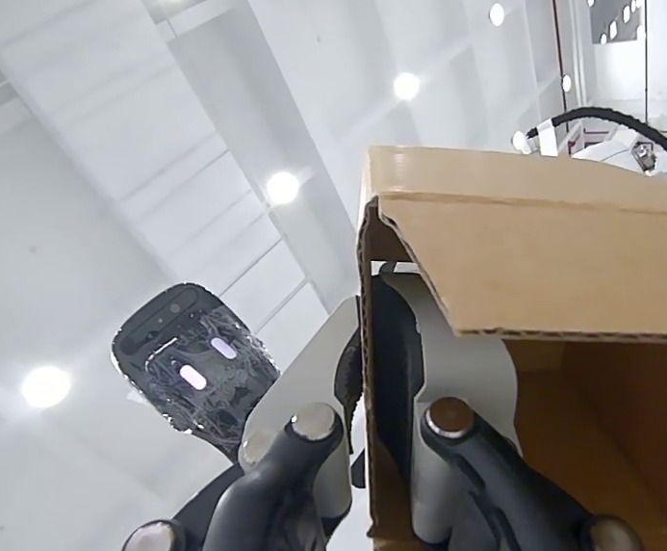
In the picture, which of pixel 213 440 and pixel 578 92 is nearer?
pixel 213 440

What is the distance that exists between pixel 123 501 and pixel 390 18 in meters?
4.54

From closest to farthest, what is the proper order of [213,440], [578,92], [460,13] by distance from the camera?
[213,440] → [460,13] → [578,92]

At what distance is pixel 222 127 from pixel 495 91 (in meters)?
3.16

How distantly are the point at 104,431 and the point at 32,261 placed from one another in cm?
131.2

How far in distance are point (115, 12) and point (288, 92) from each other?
112.5cm

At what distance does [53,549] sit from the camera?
139.20 inches

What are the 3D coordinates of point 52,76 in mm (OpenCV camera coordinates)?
(-1646, -1157, 2993)

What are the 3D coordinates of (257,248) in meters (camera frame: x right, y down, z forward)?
(-0.599, -0.198, 3.668)

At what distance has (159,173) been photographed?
3.31m

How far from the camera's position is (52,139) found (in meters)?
3.31

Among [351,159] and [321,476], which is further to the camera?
[351,159]

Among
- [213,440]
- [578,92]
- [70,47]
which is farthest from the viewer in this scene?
[578,92]

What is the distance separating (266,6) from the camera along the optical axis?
11.304 ft

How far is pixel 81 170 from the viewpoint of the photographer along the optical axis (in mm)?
3217

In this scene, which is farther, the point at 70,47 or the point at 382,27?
the point at 382,27

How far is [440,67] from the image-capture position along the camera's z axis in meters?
4.47

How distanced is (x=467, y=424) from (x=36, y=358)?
391.4 centimetres

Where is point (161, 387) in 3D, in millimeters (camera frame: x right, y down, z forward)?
(-195, 127, 545)

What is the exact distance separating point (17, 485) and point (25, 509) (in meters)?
0.19

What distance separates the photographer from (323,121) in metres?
3.68

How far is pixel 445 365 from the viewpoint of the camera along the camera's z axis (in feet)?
0.30

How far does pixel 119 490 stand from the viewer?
147.31 inches
